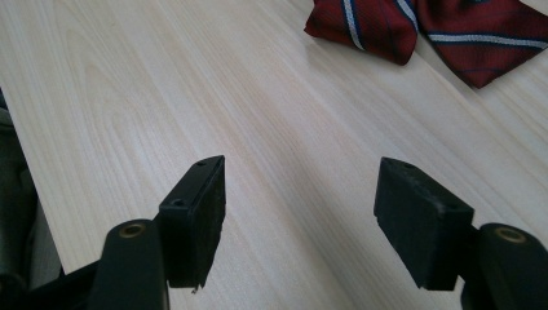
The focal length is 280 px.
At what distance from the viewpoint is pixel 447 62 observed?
0.16 m

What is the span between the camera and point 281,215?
0.519 feet

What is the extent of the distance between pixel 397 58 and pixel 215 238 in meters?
0.14

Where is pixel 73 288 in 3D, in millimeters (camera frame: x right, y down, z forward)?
(-45, 30, 62)

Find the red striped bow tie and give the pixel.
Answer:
(427, 30)

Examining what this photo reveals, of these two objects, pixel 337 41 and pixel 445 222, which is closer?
pixel 445 222

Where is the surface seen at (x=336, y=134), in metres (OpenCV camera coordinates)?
(0.038, -0.012, 0.165)

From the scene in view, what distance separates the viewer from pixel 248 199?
164 mm

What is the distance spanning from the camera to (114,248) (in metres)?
0.06

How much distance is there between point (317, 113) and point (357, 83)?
0.101ft

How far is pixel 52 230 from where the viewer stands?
7.02 inches

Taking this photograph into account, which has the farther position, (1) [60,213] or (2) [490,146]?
(1) [60,213]

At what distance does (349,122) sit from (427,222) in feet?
0.33

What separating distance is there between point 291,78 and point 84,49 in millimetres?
164

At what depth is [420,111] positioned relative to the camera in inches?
6.32

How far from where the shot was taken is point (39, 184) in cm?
18.9

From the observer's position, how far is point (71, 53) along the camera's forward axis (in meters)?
0.22

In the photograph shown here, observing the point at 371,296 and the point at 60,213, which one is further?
the point at 60,213
